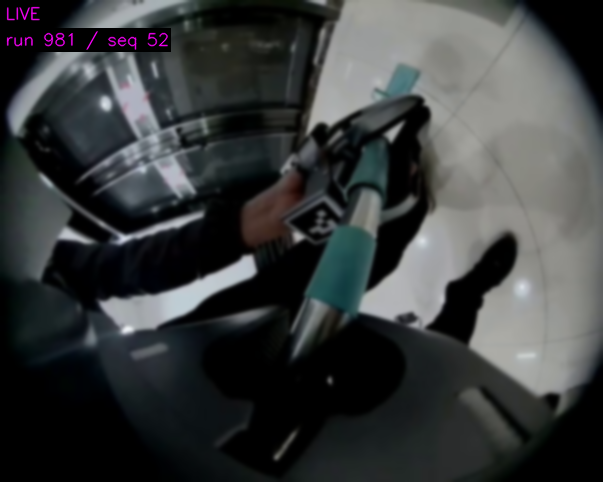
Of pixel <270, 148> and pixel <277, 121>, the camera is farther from pixel <270, 148>.
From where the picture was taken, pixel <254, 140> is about 1.20 m away.
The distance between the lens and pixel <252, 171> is 1.58 m.
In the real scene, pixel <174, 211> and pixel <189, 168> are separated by 0.68 m, point to point.
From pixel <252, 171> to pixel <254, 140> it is 0.43 m.
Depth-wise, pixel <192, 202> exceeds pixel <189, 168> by 0.39 m.
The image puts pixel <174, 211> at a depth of 1.45 m.
